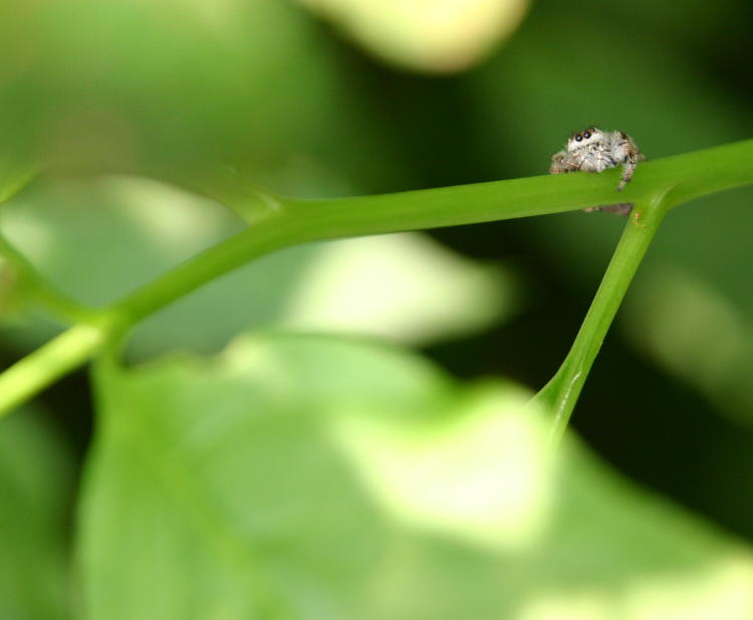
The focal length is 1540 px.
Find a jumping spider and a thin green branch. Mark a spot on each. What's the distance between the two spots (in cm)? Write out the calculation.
Jumping spider: pixel (599, 158), depth ≈ 11.8 cm
Thin green branch: pixel (599, 315), depth ≈ 10.1 cm
Offset across the image ≈ 1.2 cm
Depth offset = 11.8 − 10.1 = 1.7 cm
Total distance = √(offset across the image² + depth offset²) = √(1.2² + 1.7²) = 2.1 cm
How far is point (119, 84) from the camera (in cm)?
8.6
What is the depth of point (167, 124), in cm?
8.8
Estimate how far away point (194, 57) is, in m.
0.090
